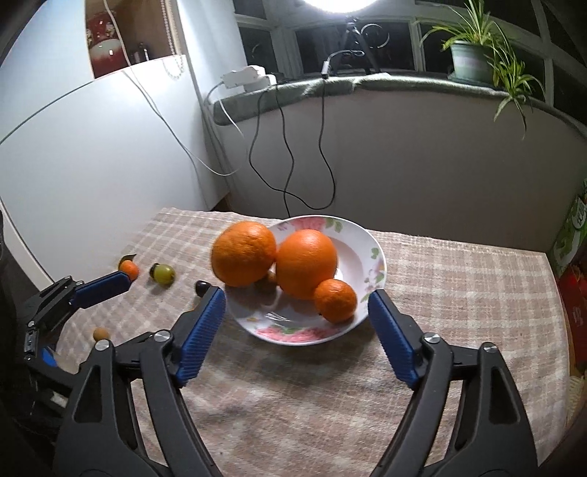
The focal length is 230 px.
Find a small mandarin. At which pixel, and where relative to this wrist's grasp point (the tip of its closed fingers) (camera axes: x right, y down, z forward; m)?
(335, 300), offset (0.032, 0.019, 0.047)

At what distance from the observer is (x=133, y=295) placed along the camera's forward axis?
293 mm

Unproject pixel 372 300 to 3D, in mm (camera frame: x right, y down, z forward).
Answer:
(40, 35, 107)

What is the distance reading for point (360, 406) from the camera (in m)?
0.144

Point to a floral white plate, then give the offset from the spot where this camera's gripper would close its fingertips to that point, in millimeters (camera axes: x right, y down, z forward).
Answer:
[293,336], offset (-2, 57, 56)

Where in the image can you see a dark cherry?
(201,287)

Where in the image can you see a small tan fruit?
(100, 333)

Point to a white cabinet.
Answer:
(91, 153)

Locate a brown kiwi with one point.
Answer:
(267,281)

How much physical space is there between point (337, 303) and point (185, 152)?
61.2 centimetres

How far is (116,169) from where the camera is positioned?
39.2cm

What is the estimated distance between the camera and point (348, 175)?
56.9 cm

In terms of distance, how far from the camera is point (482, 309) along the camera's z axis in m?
0.175

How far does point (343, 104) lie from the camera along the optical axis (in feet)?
1.466

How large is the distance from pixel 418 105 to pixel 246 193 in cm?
58.0

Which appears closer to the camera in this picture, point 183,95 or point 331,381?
point 331,381

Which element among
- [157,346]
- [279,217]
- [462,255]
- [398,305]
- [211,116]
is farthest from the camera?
[279,217]

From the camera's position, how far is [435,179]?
47.0cm

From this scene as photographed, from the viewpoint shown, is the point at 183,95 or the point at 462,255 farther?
the point at 183,95

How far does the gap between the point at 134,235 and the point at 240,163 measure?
38.3cm

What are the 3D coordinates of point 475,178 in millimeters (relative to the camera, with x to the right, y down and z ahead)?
(444, -131, 414)

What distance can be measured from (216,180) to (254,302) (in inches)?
23.19

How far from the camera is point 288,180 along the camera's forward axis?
628mm
